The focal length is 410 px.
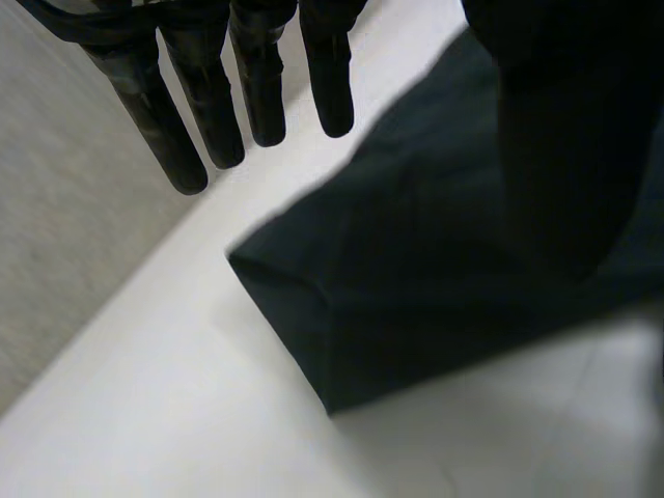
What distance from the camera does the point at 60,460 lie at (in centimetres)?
31.3

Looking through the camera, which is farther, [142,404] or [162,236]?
[162,236]

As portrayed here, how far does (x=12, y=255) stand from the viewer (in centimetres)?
47.2

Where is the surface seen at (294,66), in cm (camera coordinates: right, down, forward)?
(-6.3, -30.3, 66.1)

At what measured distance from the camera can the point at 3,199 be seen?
0.461m

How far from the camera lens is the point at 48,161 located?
48.2 centimetres

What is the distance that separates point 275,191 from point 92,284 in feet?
0.933

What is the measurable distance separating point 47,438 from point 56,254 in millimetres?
230

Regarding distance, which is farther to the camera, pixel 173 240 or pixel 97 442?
pixel 173 240

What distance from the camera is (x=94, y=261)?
0.523 meters

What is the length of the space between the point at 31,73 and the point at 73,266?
22.9cm

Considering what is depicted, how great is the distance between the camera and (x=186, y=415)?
253 millimetres

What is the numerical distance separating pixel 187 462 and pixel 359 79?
0.472 meters

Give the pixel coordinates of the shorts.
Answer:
[415,292]

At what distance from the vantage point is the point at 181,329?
0.343 meters

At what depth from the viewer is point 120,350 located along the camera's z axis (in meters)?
0.395

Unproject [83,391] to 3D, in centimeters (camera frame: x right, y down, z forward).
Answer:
(-23.5, 13.1, 38.0)

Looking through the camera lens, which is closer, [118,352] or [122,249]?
[118,352]
